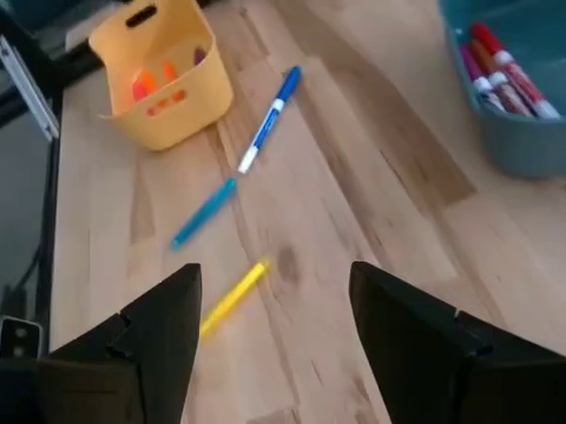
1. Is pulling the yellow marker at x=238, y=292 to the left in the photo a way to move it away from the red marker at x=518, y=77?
yes
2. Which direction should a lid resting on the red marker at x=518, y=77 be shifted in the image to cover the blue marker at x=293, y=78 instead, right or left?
left
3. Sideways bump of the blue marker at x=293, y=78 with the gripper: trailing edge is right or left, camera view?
left
